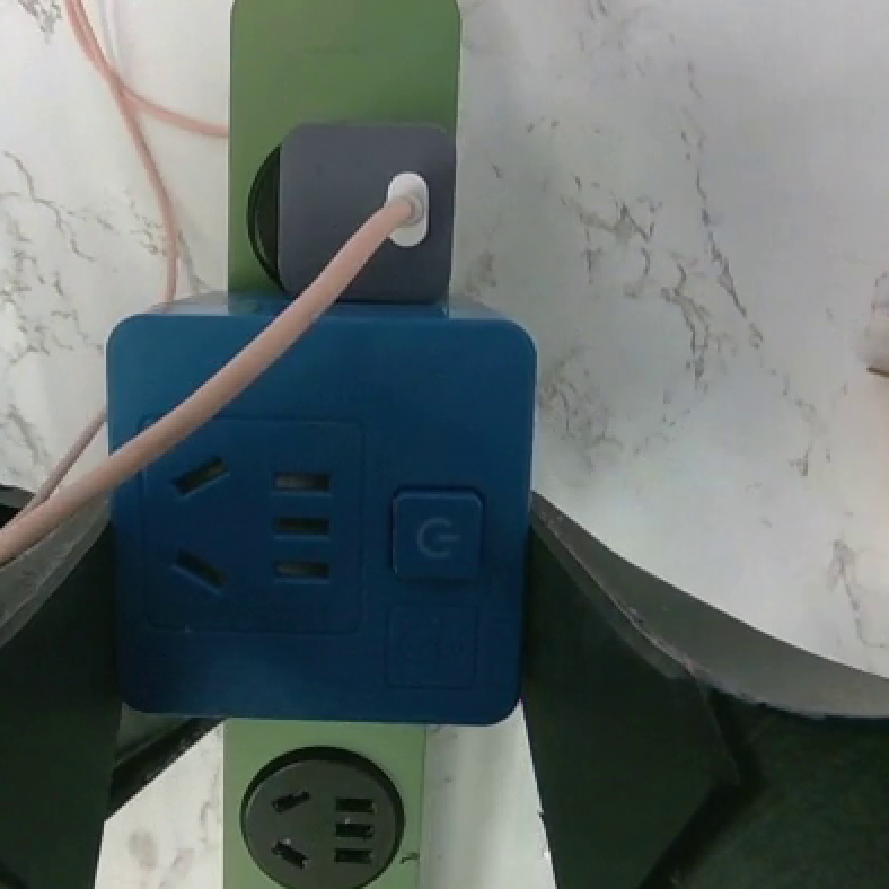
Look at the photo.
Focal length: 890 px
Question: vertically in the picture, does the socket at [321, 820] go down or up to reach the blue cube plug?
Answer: Up

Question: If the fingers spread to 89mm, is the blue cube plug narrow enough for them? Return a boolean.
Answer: True

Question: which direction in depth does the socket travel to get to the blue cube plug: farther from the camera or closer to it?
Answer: Closer

